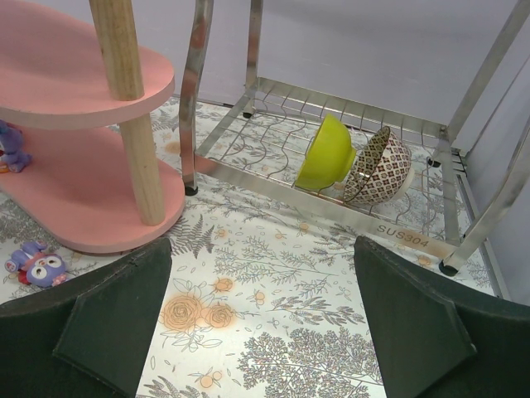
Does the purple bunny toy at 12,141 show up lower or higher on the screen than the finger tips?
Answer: Higher
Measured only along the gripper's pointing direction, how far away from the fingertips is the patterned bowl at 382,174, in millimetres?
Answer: Around 204 millimetres
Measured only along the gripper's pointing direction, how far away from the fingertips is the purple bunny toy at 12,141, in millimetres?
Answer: Around 254 millimetres
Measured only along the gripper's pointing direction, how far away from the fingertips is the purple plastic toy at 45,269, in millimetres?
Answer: Around 83 millimetres
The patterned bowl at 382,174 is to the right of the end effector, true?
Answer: Yes
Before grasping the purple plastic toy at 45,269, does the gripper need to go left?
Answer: Yes
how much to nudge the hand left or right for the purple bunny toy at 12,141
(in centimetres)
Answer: Left: 33.6 centimetres
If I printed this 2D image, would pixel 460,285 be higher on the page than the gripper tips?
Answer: No
